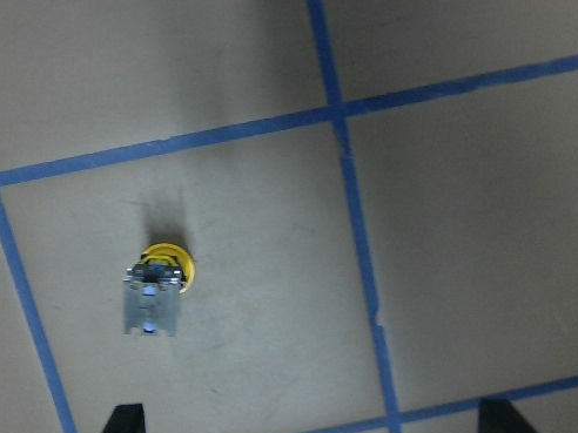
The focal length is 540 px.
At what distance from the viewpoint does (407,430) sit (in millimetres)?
431

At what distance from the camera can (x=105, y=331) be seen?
15.34 inches

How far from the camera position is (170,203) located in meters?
0.375

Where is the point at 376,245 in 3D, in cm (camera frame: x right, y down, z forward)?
(6.3, 2.1, 39.7)

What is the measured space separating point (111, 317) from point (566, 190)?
34.2cm

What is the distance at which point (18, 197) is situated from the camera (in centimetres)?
36.4

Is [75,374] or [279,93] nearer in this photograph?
[279,93]

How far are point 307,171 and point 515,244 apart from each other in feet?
0.537

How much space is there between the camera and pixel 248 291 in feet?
1.294

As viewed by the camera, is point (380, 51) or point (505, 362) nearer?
point (380, 51)

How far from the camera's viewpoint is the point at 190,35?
354 millimetres

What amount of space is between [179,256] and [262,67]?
0.140 meters

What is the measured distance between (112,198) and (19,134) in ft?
0.241

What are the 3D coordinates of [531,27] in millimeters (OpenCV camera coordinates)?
(164, -128, 375)

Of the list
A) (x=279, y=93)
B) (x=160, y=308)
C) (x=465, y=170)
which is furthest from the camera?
(x=465, y=170)

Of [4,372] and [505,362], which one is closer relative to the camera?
[4,372]

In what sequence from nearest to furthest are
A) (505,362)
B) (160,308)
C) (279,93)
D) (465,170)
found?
1. (160,308)
2. (279,93)
3. (465,170)
4. (505,362)

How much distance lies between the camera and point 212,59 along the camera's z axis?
0.358 m

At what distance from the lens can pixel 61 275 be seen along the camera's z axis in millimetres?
378

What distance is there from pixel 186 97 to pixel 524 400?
1.136 feet

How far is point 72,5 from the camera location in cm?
34.3

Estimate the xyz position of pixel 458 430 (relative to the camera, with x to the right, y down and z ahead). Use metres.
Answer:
(0.134, 0.169, 0.435)

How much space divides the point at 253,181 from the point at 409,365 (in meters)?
0.185
